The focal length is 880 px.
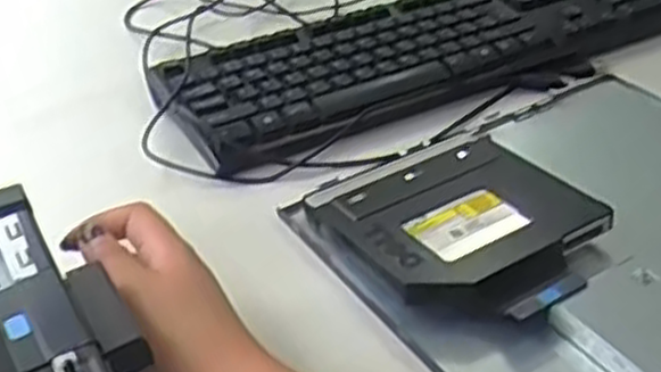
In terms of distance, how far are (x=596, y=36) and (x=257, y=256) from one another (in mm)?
350

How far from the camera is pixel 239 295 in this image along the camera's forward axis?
502mm

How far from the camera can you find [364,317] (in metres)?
0.473

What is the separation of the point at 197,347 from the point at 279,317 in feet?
0.355

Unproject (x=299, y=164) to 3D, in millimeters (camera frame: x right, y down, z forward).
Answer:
(-20, -14, 582)

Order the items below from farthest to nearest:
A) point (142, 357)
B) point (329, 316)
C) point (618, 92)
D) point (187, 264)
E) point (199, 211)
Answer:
point (618, 92), point (199, 211), point (329, 316), point (187, 264), point (142, 357)

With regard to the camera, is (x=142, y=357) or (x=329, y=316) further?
(x=329, y=316)

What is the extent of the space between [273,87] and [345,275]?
0.185m

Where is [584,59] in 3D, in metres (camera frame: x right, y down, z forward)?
(0.196, -0.098, 0.678)

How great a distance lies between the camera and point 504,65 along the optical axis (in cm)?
66.0

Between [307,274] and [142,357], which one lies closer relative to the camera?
[142,357]

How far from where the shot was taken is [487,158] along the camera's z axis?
57.0 cm

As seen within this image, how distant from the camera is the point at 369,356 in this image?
0.453m

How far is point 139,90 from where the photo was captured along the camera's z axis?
663 millimetres

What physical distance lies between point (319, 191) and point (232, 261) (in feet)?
0.232

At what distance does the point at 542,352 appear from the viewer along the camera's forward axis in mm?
459

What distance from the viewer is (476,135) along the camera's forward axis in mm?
591

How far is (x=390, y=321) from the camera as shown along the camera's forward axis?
0.467m

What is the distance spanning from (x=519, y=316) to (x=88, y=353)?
8.60 inches

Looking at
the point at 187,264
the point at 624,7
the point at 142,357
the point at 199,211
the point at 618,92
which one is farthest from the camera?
the point at 624,7

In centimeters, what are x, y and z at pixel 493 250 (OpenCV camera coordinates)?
(9.1, 3.6, 49.2)

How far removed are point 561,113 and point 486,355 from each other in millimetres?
244

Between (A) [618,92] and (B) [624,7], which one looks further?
(B) [624,7]
